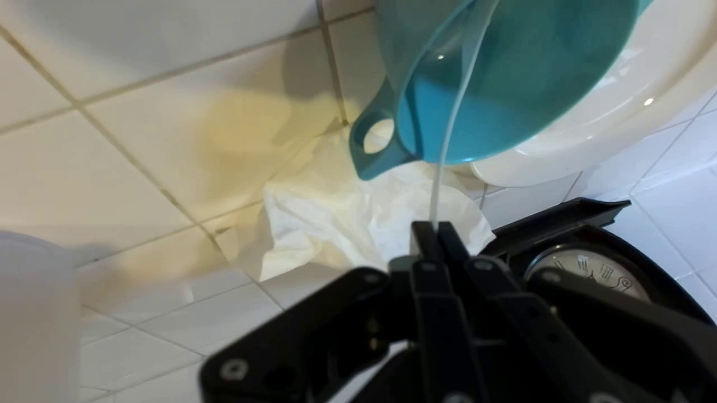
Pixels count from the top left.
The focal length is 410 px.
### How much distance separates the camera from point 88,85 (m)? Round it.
Approximately 0.17 meters

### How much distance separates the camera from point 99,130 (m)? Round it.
Approximately 0.19 meters

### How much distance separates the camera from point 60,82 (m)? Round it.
Approximately 0.17 meters

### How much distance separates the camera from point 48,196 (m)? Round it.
Approximately 0.22 meters

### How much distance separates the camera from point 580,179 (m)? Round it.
Approximately 0.44 meters

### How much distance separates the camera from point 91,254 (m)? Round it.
Approximately 0.27 meters

